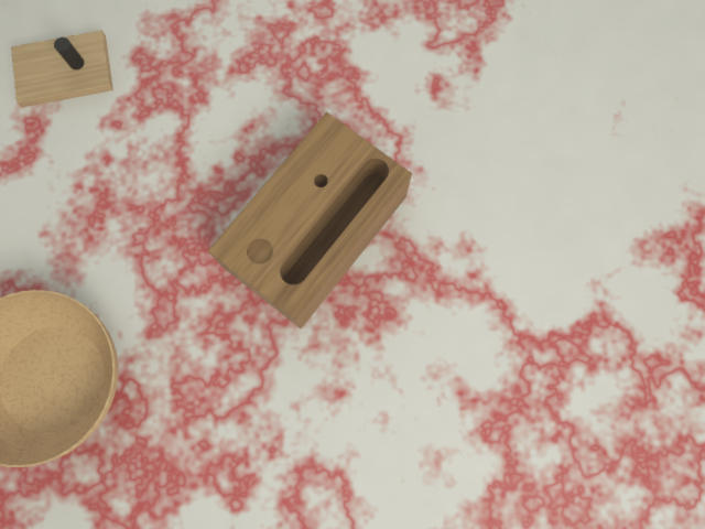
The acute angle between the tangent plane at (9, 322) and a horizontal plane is 55 deg.
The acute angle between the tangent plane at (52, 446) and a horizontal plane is 54 deg.
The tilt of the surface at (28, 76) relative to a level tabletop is 0 deg.
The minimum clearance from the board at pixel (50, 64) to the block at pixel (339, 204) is 18cm.
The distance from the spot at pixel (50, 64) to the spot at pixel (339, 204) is 29cm.
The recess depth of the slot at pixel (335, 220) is 3cm.
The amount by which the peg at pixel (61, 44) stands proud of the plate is 3cm.
